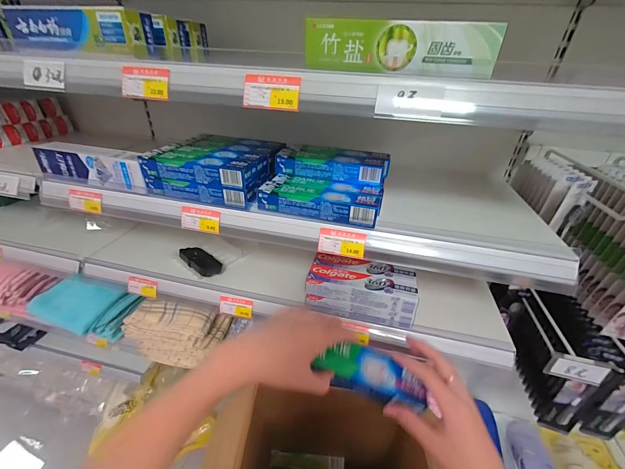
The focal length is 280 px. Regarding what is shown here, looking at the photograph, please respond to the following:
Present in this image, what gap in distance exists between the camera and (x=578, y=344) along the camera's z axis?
517 millimetres

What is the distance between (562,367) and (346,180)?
46.6 centimetres

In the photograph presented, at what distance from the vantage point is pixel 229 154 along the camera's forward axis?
1.579 feet

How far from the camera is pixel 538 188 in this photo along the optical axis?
20.63 inches

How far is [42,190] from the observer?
0.536 meters

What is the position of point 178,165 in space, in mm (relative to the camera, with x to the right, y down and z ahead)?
(-210, -108, 443)

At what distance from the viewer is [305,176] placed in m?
0.498

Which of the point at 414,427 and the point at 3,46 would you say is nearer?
the point at 414,427

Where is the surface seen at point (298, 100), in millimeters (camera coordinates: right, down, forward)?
(-17, -156, 330)

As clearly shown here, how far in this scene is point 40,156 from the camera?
0.508 metres

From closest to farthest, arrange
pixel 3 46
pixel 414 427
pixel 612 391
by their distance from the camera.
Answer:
pixel 414 427 → pixel 3 46 → pixel 612 391

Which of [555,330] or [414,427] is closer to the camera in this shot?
[414,427]

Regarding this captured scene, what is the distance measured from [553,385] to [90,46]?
0.999 m

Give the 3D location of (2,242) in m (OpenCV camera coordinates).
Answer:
(-0.731, 0.019, 0.668)

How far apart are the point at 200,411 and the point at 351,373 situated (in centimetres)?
16.2

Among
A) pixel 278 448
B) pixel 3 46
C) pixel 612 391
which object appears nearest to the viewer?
pixel 3 46

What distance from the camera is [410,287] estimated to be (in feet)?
1.642

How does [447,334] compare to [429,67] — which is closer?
[429,67]

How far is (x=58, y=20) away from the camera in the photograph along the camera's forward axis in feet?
1.296

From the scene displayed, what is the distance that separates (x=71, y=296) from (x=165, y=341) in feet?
0.814

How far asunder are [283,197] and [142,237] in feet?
1.648

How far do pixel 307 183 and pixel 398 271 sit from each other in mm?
242

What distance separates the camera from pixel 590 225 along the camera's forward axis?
1.782ft
